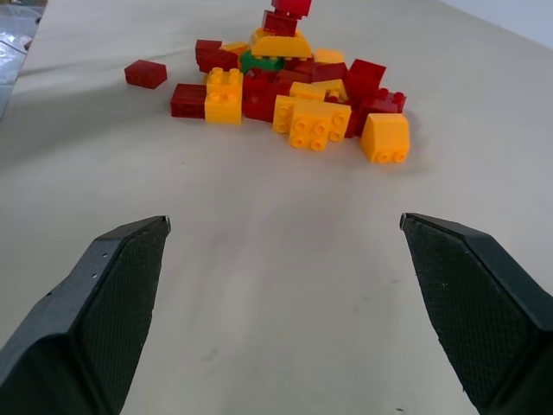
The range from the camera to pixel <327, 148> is 284 millimeters.
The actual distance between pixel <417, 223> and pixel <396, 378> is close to 85 millimeters.
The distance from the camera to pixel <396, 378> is 143 millimeters.
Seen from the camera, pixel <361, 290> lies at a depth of 181 millimeters.
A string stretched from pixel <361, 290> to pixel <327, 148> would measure 139 millimeters.
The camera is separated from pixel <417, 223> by 95 millimeters.
